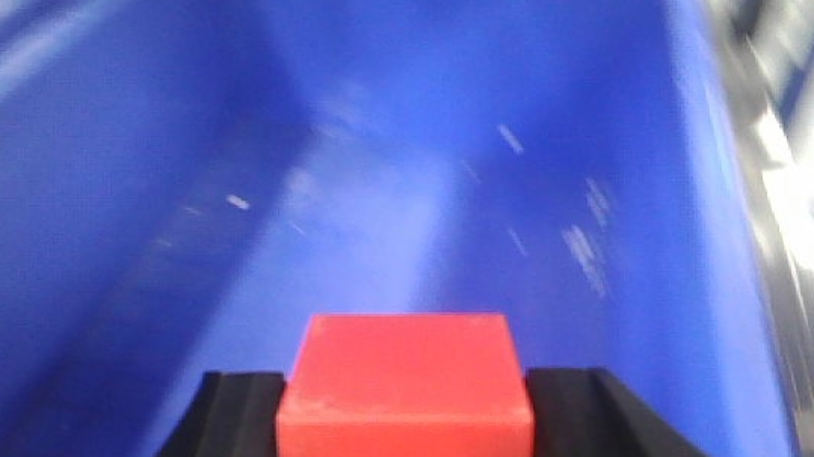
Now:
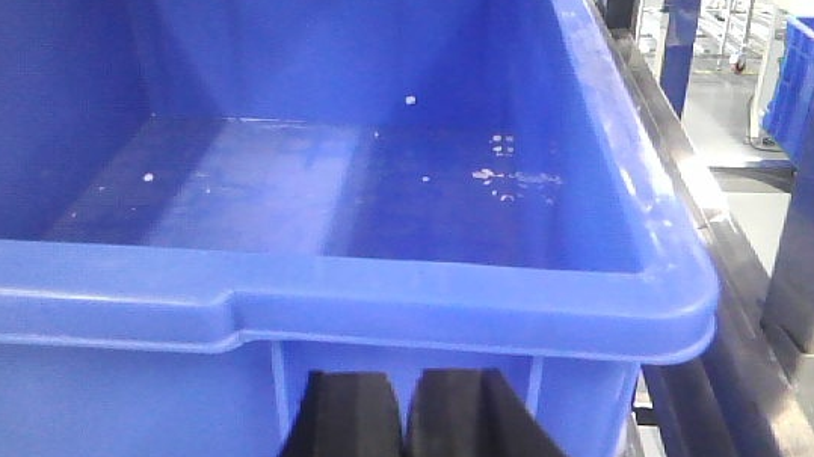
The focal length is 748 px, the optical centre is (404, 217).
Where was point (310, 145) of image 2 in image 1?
[401, 177]
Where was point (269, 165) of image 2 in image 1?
[358, 199]
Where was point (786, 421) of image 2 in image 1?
out of view
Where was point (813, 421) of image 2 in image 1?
out of view
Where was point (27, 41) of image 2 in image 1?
[132, 82]
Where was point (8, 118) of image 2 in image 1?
[109, 167]
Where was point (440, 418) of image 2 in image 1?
on the gripper
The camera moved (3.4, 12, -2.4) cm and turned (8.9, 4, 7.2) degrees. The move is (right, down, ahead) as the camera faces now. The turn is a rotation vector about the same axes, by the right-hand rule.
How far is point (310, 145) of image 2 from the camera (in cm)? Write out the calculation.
In image 1: (401, 177)
Lens distortion: small
With the camera's turn undone = (401, 177) rotated by (-8.9, -4, -7.2) degrees = (351, 297)
Parallax in y = 297 − 145 = 152 px
Pixels from centre = 297 − 217 = 80 px
Depth = (focal length × move down − pixels from centre × move ahead) / parallax = (748 × 12 − 80 × (-2.4)) / 152 = (8976 − (-192)) / 152 = 9168 / 152 = 60.3 cm
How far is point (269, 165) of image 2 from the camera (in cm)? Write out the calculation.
In image 1: (358, 199)
Lens distortion: small
With the camera's turn undone = (358, 199) rotated by (-8.9, -4, -7.2) degrees = (310, 325)
Parallax in y = 325 − 165 = 160 px
Pixels from centre = 325 − 217 = 108 px
Depth = (focal length × move down − pixels from centre × move ahead) / parallax = (748 × 12 − 108 × (-2.4)) / 160 = (8976 − (-259.2)) / 160 = 9235.2 / 160 = 57.7 cm
